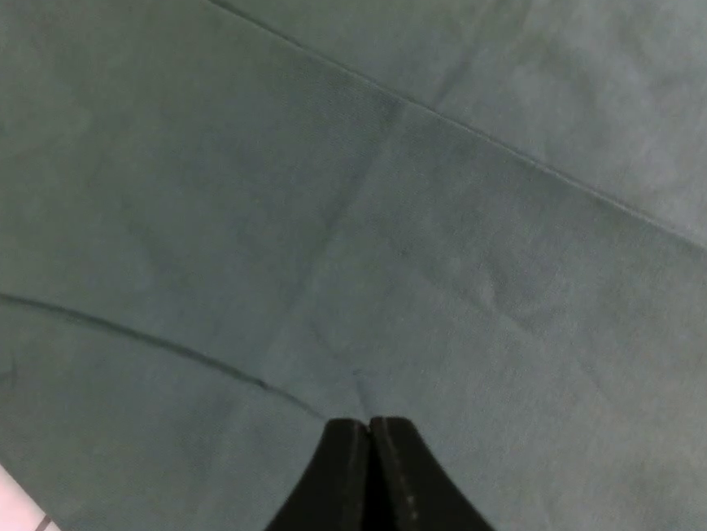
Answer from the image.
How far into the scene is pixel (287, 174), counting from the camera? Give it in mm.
239 millimeters

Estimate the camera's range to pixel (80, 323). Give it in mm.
235 millimeters

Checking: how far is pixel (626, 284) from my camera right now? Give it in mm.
225 millimeters

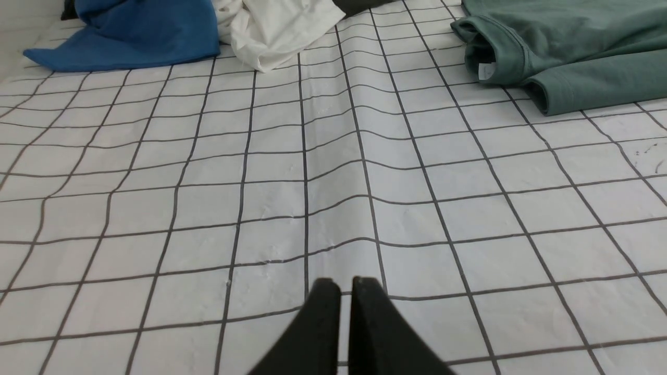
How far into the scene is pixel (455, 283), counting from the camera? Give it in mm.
275 millimeters

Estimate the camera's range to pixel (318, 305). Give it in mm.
98 millimeters

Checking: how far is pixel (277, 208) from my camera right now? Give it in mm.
337 millimeters

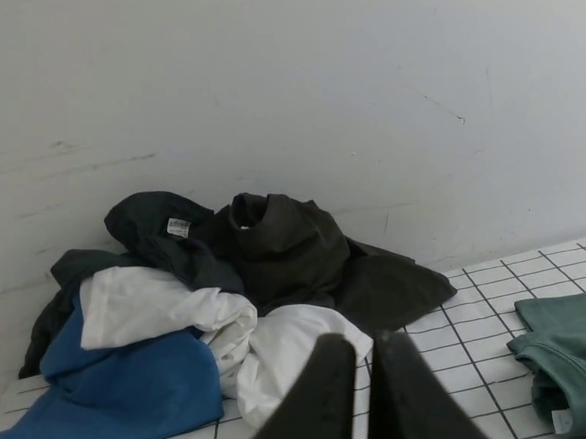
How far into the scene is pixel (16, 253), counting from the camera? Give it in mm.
799 millimeters

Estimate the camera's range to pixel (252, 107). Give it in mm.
762 millimeters

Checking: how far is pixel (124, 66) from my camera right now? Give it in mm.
739 millimeters

